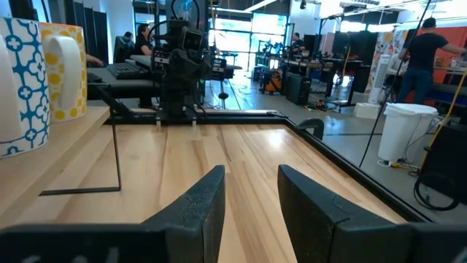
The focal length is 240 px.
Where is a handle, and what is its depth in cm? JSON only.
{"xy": [60, 44], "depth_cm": 23.1}
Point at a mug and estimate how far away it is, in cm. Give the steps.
Position in the image: (25, 120)
Edge pixels: (24, 20), (24, 152)
Size in the image = 152 − 20 = 132 px
True size ≈ 10.6 cm
Depth = focal length × true size ÷ size in the image = 240 × 10.6 ÷ 132 = 19.3 cm
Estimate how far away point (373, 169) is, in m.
2.595
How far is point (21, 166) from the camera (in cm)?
18.0
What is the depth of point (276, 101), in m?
5.233
